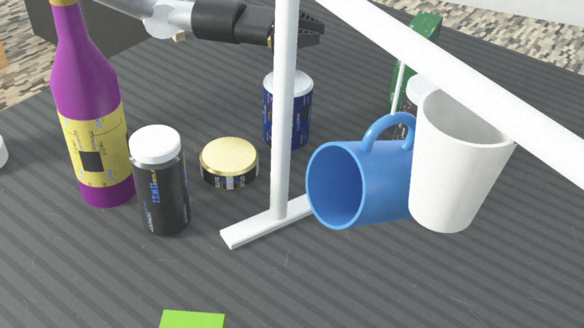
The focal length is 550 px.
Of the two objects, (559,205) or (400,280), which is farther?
(559,205)

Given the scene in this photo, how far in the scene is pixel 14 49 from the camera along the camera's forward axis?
8.287ft

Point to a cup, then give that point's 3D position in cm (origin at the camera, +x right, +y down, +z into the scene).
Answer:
(453,163), at (10.8, -0.1, 36.9)

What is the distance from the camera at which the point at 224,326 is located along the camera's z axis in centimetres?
60.2

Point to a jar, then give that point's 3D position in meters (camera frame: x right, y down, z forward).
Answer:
[160,179], at (-0.154, 0.019, 0.648)

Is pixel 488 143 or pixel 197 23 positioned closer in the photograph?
pixel 488 143

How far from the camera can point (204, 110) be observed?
3.049 ft

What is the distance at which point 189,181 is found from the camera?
80.1 centimetres

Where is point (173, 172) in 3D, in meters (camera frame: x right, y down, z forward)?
(-0.139, 0.010, 0.651)

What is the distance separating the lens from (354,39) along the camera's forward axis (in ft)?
3.714

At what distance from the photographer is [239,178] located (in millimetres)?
776

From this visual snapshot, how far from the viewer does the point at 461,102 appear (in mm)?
376

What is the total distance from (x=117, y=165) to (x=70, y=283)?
15.6 cm

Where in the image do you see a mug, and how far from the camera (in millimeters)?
(378, 174), 457 millimeters

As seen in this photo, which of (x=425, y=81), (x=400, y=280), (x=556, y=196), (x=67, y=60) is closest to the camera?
(x=67, y=60)

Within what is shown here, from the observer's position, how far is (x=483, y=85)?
361 mm

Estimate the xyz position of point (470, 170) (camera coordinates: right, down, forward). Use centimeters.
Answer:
(11.9, 0.4, 37.0)

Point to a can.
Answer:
[229,163]

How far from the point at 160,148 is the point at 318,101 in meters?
0.394

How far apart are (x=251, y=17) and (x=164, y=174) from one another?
331 millimetres

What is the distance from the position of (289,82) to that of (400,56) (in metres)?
0.199
